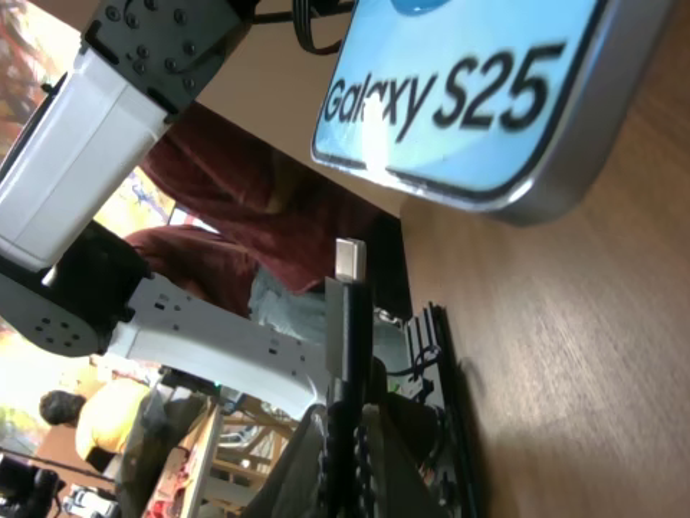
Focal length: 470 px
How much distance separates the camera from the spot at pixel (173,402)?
154.2 centimeters
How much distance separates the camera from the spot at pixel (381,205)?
96.8 centimeters
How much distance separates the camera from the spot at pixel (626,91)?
4.1 centimeters
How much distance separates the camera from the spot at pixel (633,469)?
32.5 centimeters
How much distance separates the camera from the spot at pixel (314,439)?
7.5 centimeters
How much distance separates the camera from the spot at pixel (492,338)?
52.5 centimeters
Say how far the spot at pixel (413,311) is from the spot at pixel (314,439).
66.6 centimeters
